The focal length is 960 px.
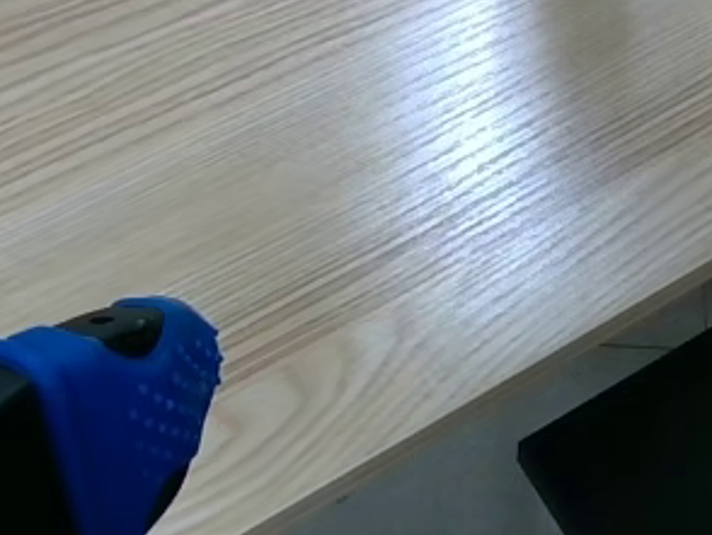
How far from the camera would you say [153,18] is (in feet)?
1.071

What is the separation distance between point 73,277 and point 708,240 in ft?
0.597

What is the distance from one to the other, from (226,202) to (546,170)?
9.5 centimetres

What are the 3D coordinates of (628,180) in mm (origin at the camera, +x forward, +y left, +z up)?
(277, -81, 26)

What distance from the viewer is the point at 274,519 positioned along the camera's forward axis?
24.7 cm

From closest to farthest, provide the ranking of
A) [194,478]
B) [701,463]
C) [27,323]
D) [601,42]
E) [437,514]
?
[194,478]
[27,323]
[601,42]
[701,463]
[437,514]

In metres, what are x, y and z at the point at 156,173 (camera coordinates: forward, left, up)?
(0.298, 0.059, 0.028)

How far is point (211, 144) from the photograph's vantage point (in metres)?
0.301

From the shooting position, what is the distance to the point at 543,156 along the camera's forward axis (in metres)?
0.284

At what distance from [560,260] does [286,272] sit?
7.8 centimetres

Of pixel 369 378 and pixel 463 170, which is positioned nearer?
pixel 369 378

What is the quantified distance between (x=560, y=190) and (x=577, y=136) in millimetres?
20

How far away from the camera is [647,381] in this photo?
490mm

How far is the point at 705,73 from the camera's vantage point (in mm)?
292

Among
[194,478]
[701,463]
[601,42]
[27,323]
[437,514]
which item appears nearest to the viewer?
[194,478]

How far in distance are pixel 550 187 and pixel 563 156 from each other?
12 mm

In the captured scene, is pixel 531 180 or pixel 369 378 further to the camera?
pixel 531 180

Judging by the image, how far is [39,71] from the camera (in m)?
0.321

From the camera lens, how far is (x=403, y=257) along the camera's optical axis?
27.5 cm

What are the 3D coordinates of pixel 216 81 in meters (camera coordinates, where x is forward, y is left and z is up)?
(0.311, 0.043, 0.059)

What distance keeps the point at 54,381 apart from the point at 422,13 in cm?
24.6

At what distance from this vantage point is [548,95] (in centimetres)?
29.4

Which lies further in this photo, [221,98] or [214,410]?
[221,98]
